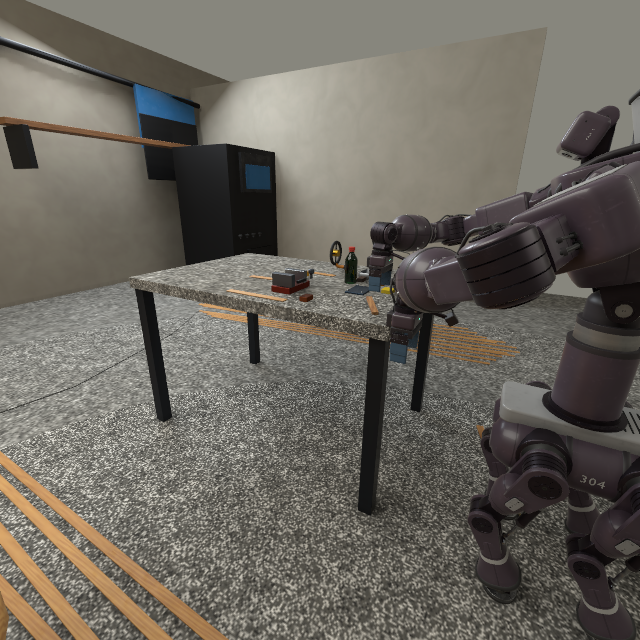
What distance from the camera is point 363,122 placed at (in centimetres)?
408.2

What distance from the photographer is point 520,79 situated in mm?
3291

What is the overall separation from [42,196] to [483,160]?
15.519 ft

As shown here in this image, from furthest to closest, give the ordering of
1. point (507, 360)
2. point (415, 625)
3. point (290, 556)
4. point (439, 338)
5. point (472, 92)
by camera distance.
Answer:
point (472, 92)
point (439, 338)
point (507, 360)
point (290, 556)
point (415, 625)

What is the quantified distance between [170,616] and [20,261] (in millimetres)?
4125

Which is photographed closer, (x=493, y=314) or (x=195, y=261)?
(x=493, y=314)

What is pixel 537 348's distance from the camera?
285.6 cm

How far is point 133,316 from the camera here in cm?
345.1

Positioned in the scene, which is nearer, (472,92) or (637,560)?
(637,560)

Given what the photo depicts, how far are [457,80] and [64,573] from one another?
461.7 centimetres

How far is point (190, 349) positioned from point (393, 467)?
1840mm

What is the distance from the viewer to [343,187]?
4.428 m

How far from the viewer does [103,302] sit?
3872mm

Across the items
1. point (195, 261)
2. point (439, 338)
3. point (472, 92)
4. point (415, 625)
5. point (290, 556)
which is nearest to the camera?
point (415, 625)

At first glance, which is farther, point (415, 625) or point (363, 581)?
point (363, 581)

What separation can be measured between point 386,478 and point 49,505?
4.453 ft

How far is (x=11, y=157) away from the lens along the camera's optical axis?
3211 millimetres

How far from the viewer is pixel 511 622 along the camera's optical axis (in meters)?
1.013

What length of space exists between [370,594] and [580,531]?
30.24 inches

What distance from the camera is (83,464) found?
1574mm

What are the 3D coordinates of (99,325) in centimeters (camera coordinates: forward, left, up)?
(320.7, 203.6, -5.1)

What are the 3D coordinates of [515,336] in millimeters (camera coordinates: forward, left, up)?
(3096, -1743, -147)

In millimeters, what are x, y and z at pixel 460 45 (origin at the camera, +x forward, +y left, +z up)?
(3434, -1389, 2714)
